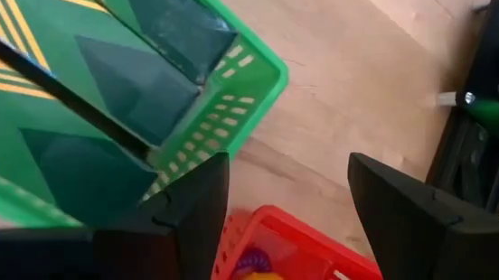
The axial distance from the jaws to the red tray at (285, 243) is 0.060 m.
